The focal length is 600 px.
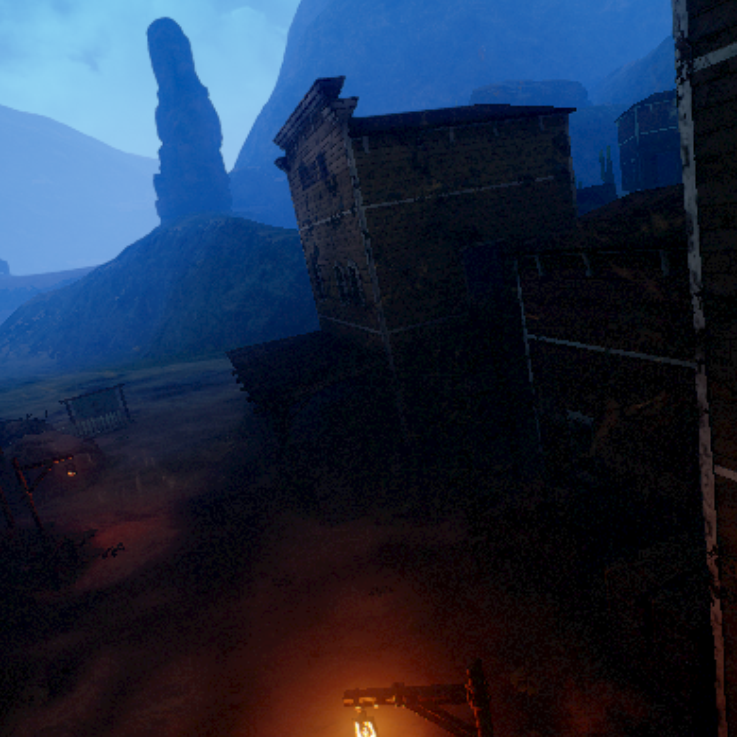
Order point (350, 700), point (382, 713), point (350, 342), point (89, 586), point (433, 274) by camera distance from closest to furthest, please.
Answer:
point (350, 700) → point (382, 713) → point (89, 586) → point (433, 274) → point (350, 342)

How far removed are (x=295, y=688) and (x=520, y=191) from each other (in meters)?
16.6

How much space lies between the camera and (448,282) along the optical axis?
803 inches

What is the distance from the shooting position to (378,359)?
792 inches

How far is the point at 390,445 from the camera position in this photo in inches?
828

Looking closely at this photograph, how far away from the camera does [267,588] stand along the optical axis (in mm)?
15578

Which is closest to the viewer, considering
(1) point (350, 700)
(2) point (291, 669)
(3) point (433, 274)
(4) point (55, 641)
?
(1) point (350, 700)

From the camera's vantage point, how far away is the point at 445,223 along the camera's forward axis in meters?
20.1

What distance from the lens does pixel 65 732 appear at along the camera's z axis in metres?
12.1

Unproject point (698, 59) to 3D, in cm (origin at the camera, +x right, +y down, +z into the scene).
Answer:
(298, -279, 527)

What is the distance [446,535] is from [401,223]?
9.90 metres

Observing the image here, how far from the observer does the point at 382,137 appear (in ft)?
62.6

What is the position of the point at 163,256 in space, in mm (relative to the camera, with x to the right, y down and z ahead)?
(-25528, -14182, 80322)

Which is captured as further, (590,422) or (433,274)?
(433,274)

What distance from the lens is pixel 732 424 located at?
5.81 metres

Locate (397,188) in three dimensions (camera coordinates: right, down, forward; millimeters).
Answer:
(1007, -5736, 19445)

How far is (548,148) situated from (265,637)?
57.9 ft

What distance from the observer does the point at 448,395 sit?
1716 centimetres

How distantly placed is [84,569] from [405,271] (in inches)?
531

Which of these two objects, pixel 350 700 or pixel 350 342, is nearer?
pixel 350 700

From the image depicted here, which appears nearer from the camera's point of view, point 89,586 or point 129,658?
point 129,658

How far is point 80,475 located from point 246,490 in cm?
989

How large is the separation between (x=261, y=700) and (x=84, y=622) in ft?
22.2
